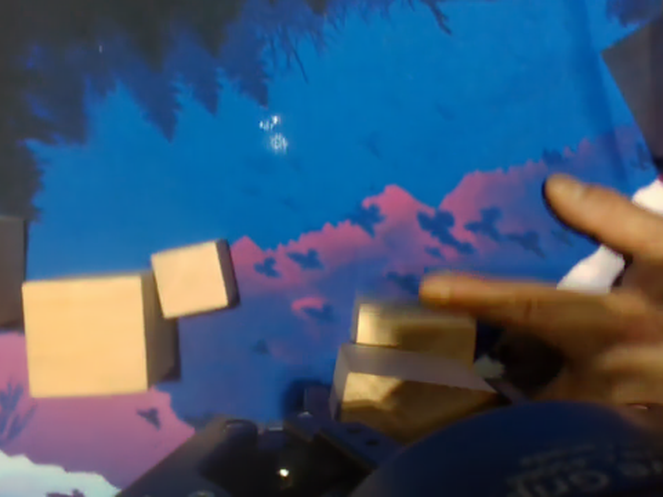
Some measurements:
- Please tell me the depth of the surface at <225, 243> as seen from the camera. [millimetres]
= 300
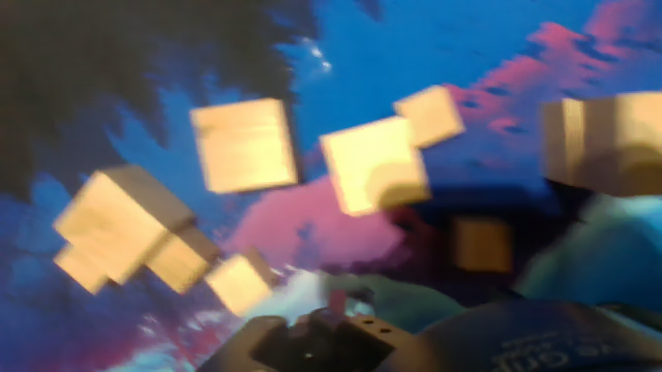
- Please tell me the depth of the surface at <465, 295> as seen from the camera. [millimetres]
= 332
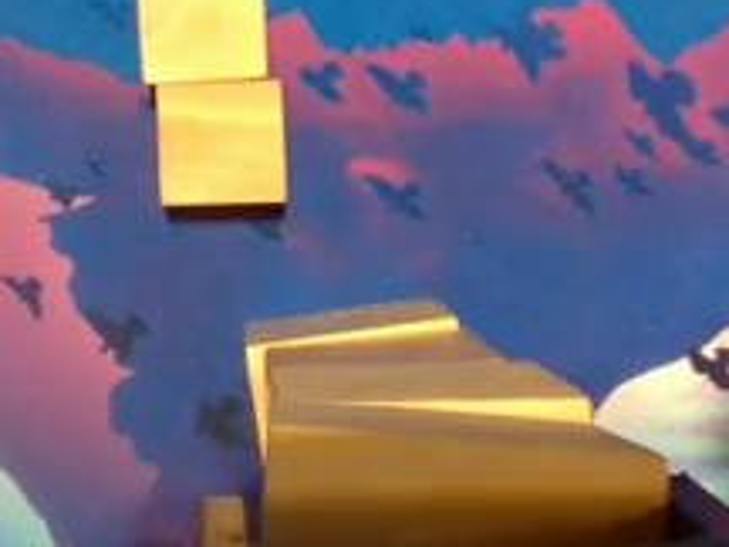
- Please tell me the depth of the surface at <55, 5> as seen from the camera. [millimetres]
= 382
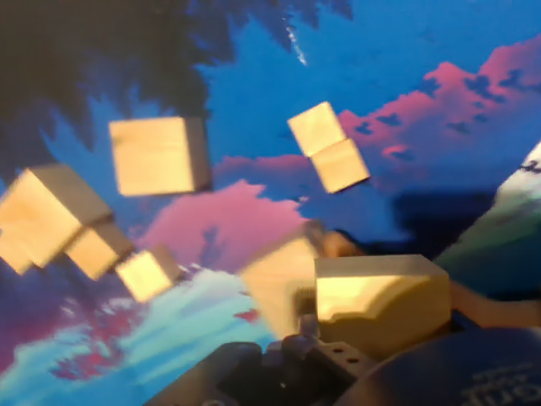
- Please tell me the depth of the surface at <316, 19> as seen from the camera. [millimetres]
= 365
